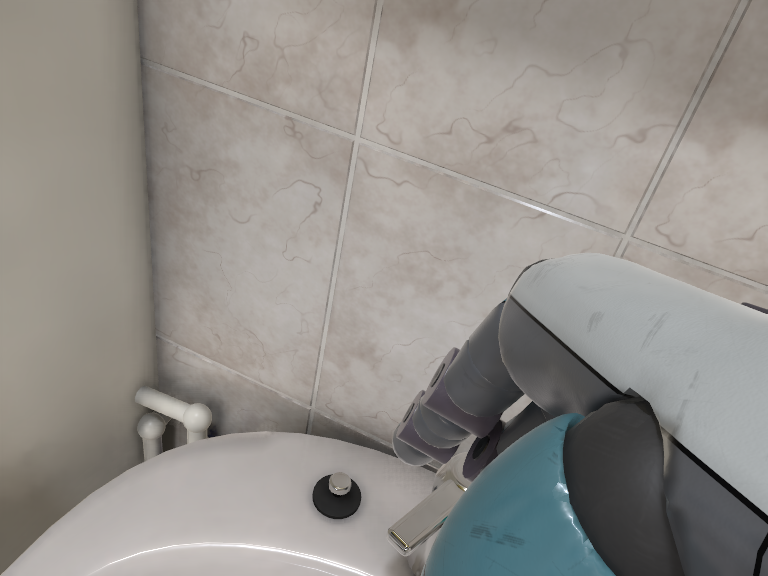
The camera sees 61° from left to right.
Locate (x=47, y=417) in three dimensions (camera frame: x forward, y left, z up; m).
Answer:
(0.577, 0.297, -0.114)

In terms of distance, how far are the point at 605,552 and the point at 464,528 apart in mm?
22

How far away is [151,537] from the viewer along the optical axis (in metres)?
0.530

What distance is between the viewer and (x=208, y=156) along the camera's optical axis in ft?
1.766

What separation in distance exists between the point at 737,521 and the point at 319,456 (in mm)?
571

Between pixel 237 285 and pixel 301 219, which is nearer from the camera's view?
pixel 301 219

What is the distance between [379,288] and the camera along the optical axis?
540 mm

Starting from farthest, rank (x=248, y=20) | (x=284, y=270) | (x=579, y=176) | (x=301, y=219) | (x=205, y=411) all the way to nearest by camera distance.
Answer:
(x=205, y=411) → (x=284, y=270) → (x=301, y=219) → (x=248, y=20) → (x=579, y=176)

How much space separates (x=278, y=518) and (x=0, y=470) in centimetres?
23.5

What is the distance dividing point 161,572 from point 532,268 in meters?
0.487

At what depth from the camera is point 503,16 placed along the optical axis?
0.390 metres

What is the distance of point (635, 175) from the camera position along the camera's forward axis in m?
0.408

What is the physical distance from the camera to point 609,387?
0.102 meters

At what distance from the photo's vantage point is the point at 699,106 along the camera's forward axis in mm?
373

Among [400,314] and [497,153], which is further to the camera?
[400,314]

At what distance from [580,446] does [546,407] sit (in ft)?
0.138

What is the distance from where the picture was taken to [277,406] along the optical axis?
680 mm

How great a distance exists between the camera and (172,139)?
0.544m

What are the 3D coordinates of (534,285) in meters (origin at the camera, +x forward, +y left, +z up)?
(0.145, -0.033, 0.001)

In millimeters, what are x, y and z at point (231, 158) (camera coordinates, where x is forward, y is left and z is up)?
(530, 124, 105)

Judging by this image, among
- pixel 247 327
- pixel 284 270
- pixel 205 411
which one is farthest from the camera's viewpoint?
pixel 205 411

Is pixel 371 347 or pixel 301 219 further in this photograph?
pixel 371 347

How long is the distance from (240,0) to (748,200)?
35.5 centimetres
